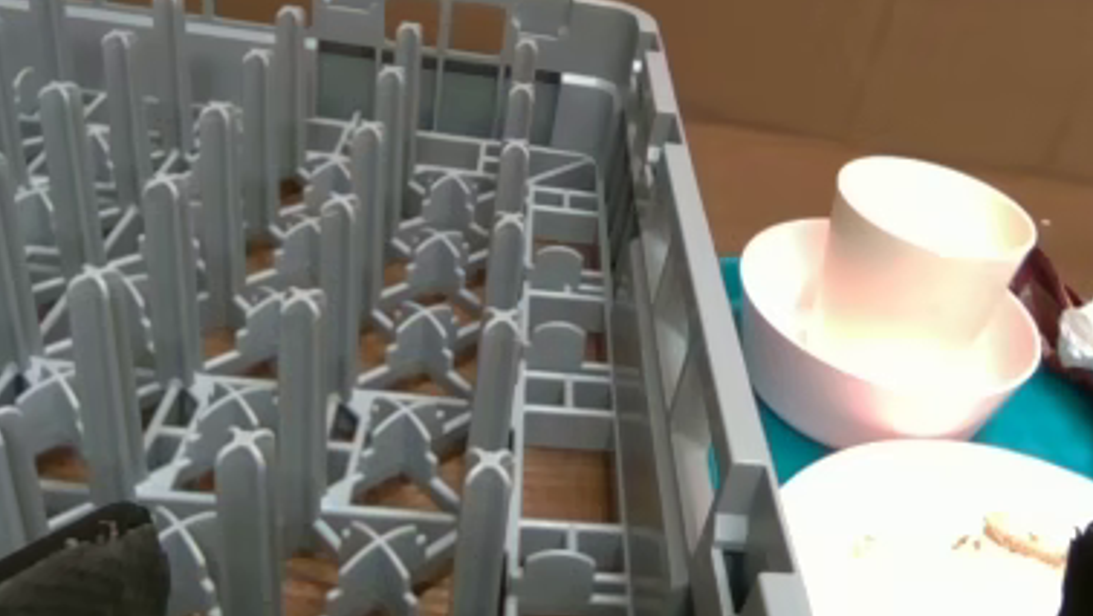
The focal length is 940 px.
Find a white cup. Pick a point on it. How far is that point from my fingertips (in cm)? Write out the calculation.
Where the fingertips would meet: at (607, 558), depth ≈ 9.5 cm
White cup: at (935, 290), depth ≈ 33.4 cm
Forward = object depth - fingertip depth = 33.4 - 9.5 = 23.9 cm
Right of the fingertips ≈ 11.4 cm
Down from the fingertips ≈ -1.0 cm
Straight-line distance = √(forward² + right² + down²) = √(23.9² + 11.4² + (-1.0)²) = 26.5 cm
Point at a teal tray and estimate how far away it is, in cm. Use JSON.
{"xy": [1051, 423], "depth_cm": 39.7}
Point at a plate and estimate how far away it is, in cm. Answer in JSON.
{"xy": [935, 602], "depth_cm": 29.6}
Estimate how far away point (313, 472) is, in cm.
27.0
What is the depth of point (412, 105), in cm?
45.7
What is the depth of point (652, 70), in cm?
39.9
